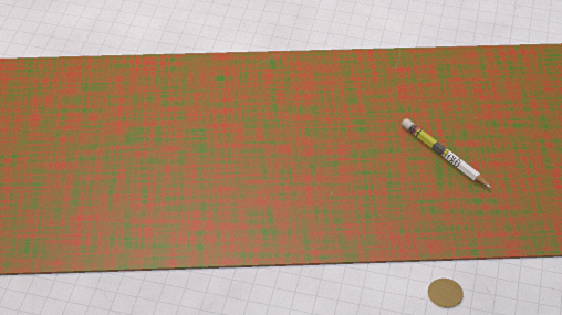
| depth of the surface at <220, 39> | 0.953 metres. |
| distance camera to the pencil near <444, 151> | 0.861 metres. |
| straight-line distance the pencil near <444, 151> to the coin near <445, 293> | 0.123 metres. |
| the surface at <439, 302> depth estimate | 0.778 metres. |
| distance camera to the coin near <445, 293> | 0.783 metres. |
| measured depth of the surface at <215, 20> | 0.968 metres. |
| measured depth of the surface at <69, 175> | 0.847 metres. |
